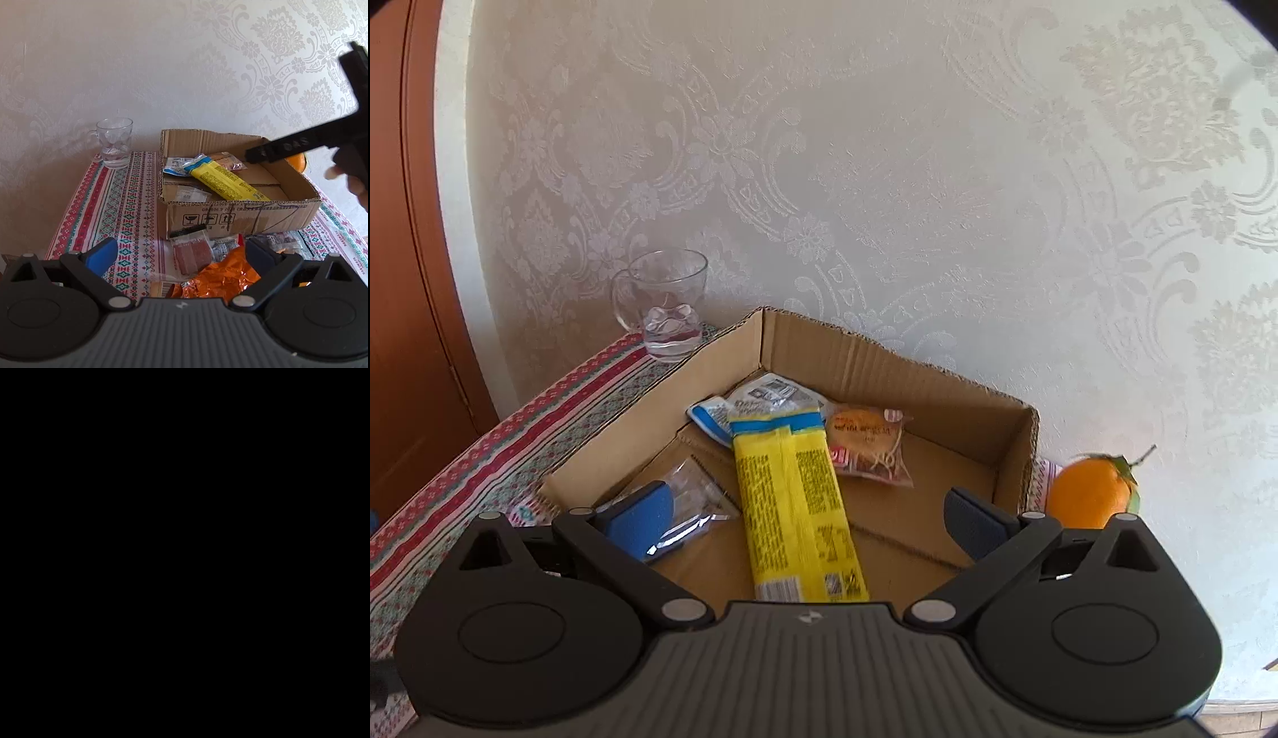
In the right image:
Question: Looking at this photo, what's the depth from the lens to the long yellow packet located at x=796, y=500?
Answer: 0.269 metres

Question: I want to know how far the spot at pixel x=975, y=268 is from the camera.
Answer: 0.307 metres

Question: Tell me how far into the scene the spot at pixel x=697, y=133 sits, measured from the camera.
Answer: 0.343 metres

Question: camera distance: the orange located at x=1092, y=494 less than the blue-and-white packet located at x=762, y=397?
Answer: Yep

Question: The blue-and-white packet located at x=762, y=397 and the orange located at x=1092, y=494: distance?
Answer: 0.278 metres

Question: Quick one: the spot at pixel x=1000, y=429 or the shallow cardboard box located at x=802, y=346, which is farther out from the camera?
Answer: The shallow cardboard box located at x=802, y=346

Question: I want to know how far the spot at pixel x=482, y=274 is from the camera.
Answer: 0.675 metres

